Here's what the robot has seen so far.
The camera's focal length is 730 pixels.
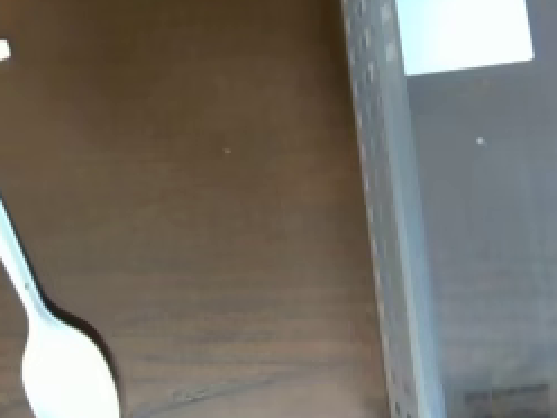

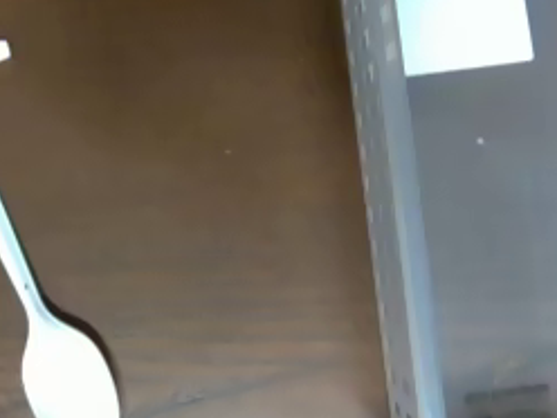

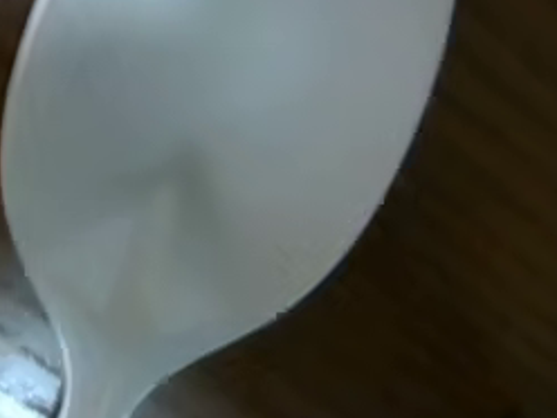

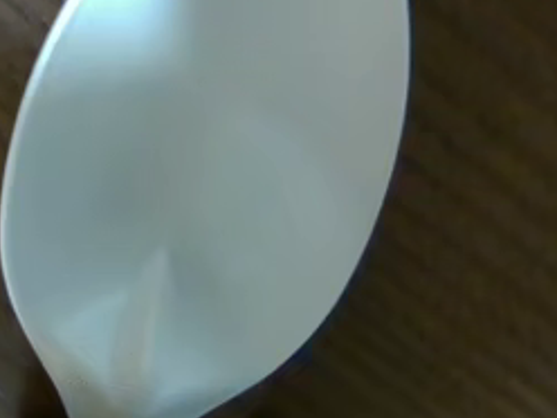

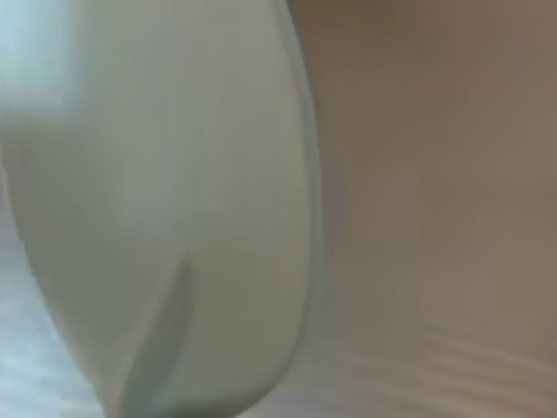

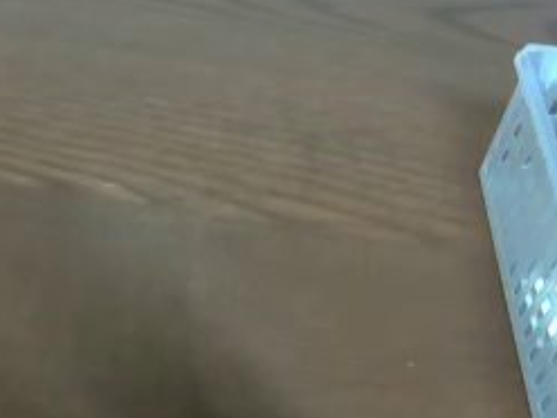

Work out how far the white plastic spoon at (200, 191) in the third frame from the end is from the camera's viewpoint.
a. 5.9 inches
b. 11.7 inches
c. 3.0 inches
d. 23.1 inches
c.
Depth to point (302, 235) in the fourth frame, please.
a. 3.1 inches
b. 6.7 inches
a.
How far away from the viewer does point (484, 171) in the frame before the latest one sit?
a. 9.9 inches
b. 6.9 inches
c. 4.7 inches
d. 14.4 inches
a.
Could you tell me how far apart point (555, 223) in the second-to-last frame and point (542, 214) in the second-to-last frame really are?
0.2 inches
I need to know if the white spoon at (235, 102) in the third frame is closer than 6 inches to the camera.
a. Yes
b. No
a.
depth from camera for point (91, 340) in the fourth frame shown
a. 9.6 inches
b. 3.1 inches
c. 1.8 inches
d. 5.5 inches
b.
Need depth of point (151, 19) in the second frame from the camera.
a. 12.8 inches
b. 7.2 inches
a.
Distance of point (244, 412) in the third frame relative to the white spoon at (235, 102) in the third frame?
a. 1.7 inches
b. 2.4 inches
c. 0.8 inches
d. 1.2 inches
a.
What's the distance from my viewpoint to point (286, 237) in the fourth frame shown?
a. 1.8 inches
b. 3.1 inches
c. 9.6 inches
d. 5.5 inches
b.
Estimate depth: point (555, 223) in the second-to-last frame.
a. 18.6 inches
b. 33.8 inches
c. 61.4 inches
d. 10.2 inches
d.
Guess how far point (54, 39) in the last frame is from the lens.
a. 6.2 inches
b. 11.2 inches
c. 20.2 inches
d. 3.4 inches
c.
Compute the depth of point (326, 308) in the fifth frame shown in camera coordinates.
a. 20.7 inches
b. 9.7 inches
b.
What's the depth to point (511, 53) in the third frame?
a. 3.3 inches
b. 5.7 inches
a.
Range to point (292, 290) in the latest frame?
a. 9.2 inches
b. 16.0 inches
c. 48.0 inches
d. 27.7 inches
b.
